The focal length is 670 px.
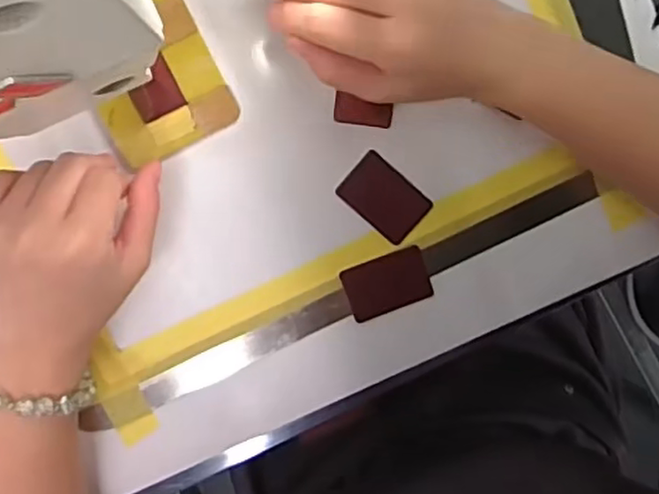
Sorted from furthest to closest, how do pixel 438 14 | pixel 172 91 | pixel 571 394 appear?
1. pixel 571 394
2. pixel 172 91
3. pixel 438 14

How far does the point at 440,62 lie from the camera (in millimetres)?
329

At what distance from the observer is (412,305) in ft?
1.414

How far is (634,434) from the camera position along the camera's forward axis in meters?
0.570

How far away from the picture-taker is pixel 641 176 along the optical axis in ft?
1.292

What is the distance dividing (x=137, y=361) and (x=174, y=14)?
0.204m

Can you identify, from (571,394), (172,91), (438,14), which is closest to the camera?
(438,14)

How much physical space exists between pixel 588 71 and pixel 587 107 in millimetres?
26

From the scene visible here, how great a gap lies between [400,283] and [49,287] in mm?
201

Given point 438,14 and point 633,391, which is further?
point 633,391

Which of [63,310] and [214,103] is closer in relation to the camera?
[63,310]

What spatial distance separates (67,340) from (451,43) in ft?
0.785

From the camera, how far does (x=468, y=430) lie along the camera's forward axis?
1.693ft

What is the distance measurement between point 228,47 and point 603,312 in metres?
0.417

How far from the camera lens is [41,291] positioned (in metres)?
0.318

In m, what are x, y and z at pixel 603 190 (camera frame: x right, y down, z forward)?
(0.172, -0.035, 0.419)

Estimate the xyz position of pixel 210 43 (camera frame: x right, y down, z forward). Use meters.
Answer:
(-0.069, -0.117, 0.388)

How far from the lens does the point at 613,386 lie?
0.589m

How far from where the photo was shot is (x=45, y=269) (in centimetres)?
30.8

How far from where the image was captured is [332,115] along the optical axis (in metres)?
0.401

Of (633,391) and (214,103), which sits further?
(633,391)

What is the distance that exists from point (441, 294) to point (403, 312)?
28mm

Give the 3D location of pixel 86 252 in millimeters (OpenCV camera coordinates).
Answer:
(-111, 3, 307)
